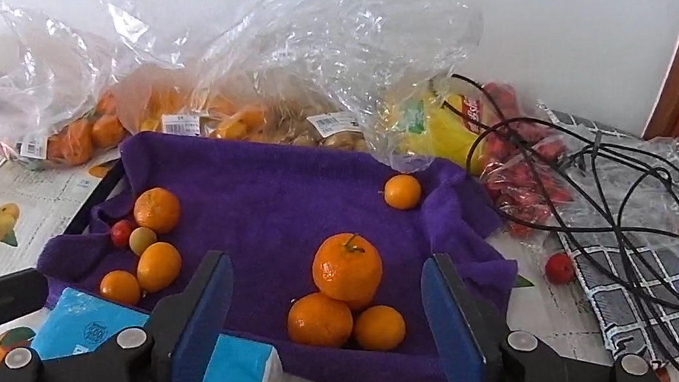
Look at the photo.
Which direction should a lid resting on the tangerine at (346, 266) be shifted in the image to cover the red fruit at (557, 269) instead, left or right?
=> right
Which of the tangerine at (346, 266) or the red fruit at (557, 269) could be slid left, as the camera sees it, without getting any closer to the other?
=> the tangerine
